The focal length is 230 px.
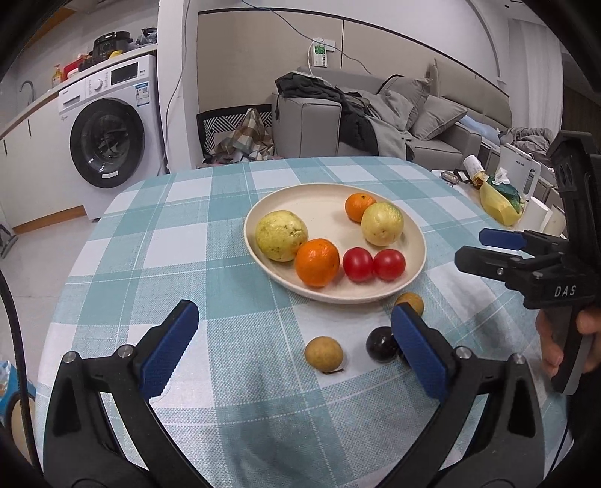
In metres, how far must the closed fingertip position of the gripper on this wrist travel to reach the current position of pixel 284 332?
0.06

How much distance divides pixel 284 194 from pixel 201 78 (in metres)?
1.48

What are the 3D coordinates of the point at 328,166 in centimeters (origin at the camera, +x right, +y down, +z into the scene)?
(7.0, -13.8, 44.8)

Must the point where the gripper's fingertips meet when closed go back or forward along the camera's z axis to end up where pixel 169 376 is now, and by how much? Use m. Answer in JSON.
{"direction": "back", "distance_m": 0.061}

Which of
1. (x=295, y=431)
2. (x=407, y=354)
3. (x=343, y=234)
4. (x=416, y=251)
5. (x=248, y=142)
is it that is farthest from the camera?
(x=248, y=142)

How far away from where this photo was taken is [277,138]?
1.35 meters

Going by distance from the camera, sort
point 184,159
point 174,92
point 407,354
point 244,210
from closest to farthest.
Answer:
point 407,354 → point 244,210 → point 174,92 → point 184,159

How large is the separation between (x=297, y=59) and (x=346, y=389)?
1742 mm

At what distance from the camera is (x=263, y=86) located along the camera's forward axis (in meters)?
1.35

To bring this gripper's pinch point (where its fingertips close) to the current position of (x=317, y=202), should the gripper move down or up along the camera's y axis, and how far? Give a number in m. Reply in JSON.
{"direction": "up", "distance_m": 0.078}

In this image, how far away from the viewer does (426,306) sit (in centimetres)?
18.8

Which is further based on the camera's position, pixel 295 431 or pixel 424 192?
pixel 424 192

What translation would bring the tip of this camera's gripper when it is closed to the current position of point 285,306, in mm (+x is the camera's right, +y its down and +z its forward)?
(-7, 26, 60)

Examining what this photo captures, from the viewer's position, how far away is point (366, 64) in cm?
134.5

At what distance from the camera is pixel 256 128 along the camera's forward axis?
1.42 metres

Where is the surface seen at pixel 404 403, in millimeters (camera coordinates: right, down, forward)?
(79, 121, 117)

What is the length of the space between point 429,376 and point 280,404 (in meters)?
0.10

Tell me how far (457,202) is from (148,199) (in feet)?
1.85

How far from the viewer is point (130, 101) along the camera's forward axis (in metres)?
0.73

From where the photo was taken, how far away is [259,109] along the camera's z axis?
4.647 ft

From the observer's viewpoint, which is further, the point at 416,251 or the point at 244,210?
the point at 244,210

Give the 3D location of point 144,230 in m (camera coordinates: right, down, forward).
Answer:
(-0.202, -0.006, 0.265)

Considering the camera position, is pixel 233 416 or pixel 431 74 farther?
pixel 431 74

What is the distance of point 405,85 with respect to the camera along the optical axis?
3.598 feet

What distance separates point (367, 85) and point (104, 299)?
6.036 feet

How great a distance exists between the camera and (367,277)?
19.6 centimetres

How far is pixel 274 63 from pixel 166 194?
1433 millimetres
